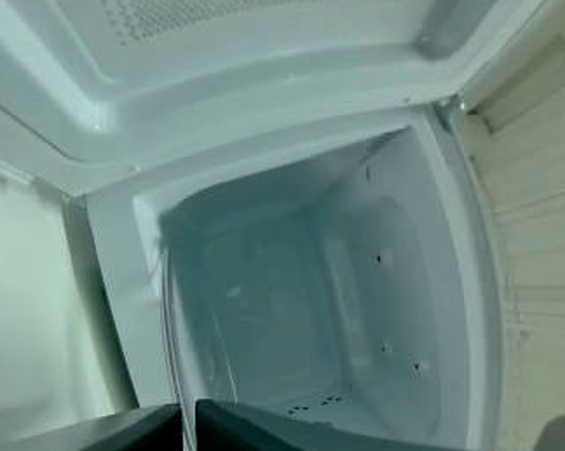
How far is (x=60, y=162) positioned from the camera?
8.5 centimetres

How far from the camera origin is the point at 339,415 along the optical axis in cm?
31.7

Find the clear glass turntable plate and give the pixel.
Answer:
(173, 343)

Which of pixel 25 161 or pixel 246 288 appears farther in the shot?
pixel 246 288

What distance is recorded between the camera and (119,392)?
11.7 cm

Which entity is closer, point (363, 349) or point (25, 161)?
point (25, 161)

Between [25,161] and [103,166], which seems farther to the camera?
[103,166]

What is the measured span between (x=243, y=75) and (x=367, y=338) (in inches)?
13.27

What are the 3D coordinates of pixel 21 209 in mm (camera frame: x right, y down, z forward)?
(-124, -15, 89)

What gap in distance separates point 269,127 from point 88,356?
15.9 cm

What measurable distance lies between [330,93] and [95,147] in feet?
0.359

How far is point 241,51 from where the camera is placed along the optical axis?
94 mm

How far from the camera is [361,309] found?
34.6cm

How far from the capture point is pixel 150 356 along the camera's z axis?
0.382 feet

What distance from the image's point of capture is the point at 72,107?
70 millimetres

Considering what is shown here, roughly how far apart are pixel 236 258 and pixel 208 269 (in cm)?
4.5

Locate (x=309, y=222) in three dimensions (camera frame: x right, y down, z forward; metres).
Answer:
(0.040, -0.005, 0.409)

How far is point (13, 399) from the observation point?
0.160 ft
